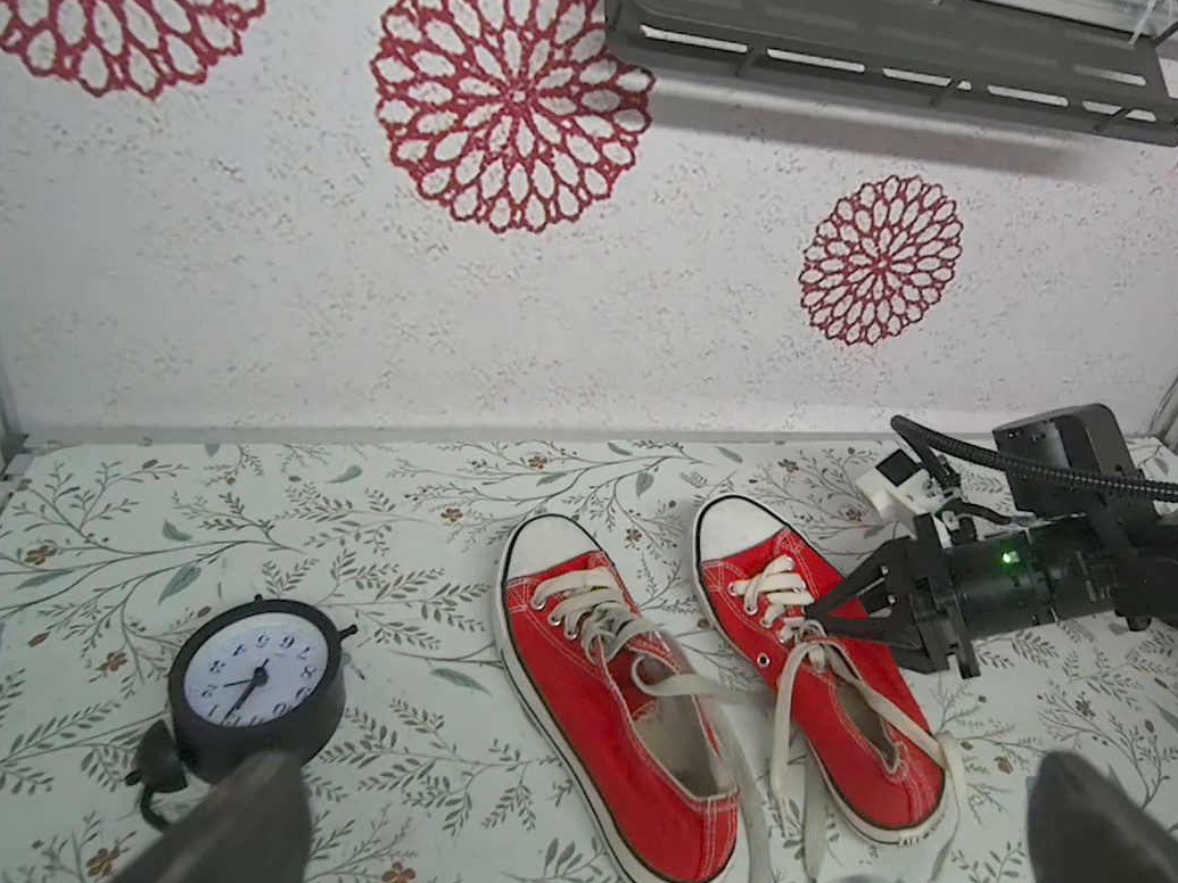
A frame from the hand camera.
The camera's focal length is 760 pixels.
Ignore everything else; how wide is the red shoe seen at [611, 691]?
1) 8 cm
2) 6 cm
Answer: 1
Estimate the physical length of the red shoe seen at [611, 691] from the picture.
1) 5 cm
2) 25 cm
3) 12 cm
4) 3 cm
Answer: 2
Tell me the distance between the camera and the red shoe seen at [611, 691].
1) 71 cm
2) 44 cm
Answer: 2
